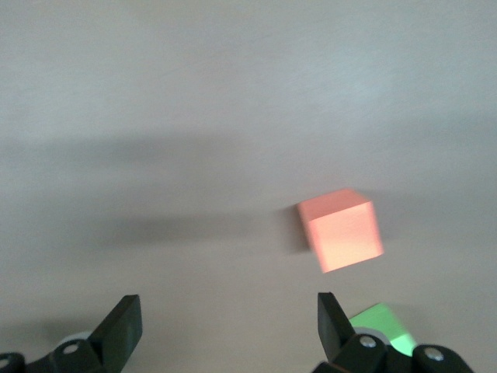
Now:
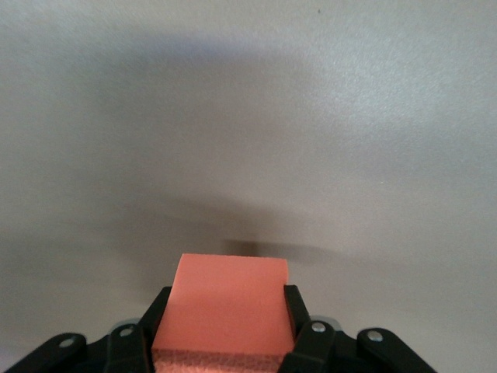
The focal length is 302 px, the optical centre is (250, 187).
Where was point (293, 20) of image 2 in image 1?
[316, 60]
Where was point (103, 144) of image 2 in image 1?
[232, 149]
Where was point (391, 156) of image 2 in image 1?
[383, 111]
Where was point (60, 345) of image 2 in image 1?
on the gripper
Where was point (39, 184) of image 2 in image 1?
[198, 183]
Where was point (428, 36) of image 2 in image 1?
[380, 49]
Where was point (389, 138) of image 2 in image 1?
[379, 102]
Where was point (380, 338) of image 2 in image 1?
on the gripper
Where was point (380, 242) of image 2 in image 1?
[393, 160]
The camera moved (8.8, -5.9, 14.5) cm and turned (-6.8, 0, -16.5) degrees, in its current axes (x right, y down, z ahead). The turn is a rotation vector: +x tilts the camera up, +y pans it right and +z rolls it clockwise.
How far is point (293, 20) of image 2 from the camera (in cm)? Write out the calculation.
Same point in image 1: (316, 60)
Lens distortion: small
With the camera's turn undone = (316, 60) rotated by (6.8, 0, 16.5) degrees = (360, 42)
Parallax in x = 360 - 293 = 67 px
Pixels from centre = 360 - 250 = 110 px
Depth = (focal length · move right - pixels from centre · move ahead) / parallax = (302 · 8.8 - 110 · 14.5) / 67 = (2657.6 - 1595) / 67 = 1062.6 / 67 = 15.9 cm
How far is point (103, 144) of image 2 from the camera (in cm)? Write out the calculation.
Same point in image 1: (232, 149)
Lens distortion: small
With the camera's turn undone = (232, 149) rotated by (6.8, 0, 16.5) degrees = (249, 109)
Parallax in x = 249 - 103 = 146 px
Pixels from centre = 249 - 250 = -1 px
Depth = (focal length · move right - pixels from centre · move ahead) / parallax = (302 · 8.8 - (-1) · 14.5) / 146 = (2657.6 - (-14.5)) / 146 = 2672.1 / 146 = 18.3 cm
